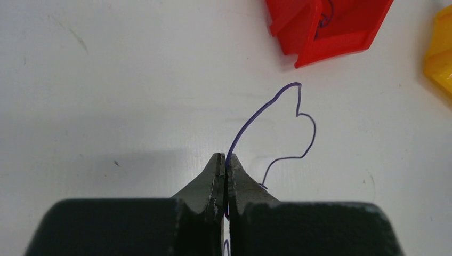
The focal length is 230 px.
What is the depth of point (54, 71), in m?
0.205
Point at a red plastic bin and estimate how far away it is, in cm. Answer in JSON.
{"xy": [309, 41], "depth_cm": 23.9}
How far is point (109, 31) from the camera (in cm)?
22.5
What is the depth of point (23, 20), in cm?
20.3
